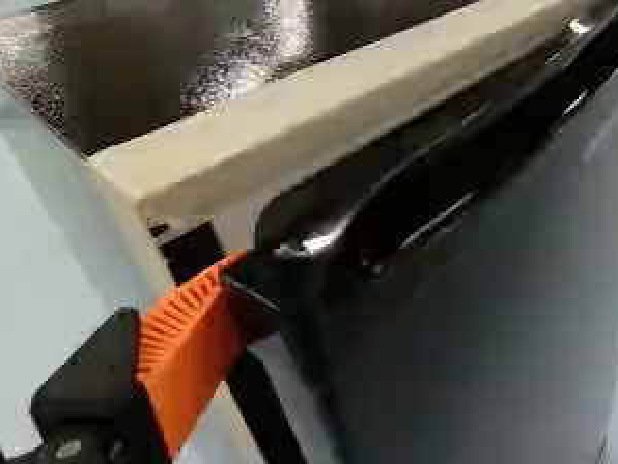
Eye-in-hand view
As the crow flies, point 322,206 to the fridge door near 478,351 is 13 cm.
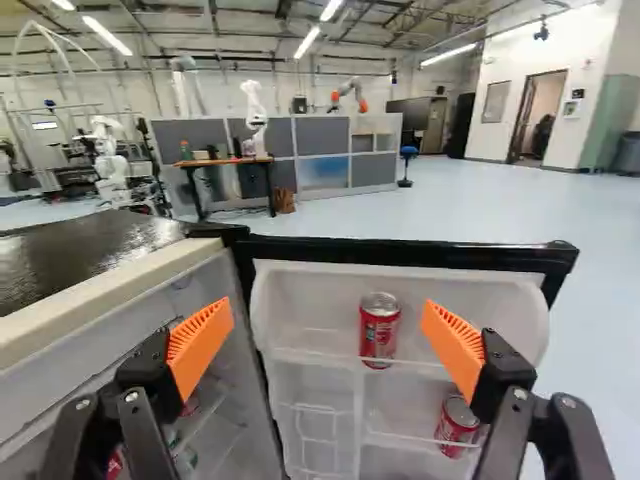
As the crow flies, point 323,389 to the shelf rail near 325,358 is 9 cm.
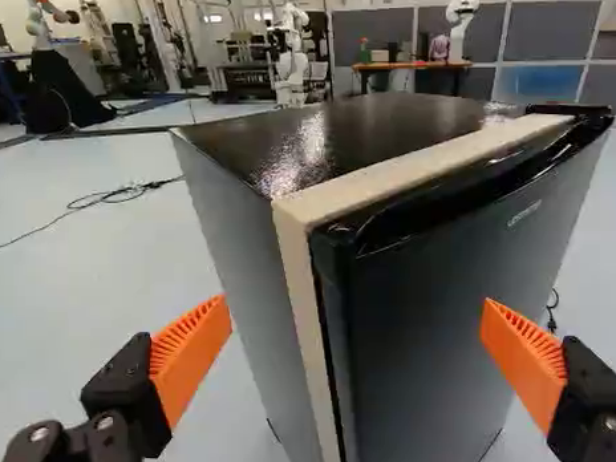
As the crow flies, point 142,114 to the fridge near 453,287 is 616 cm.
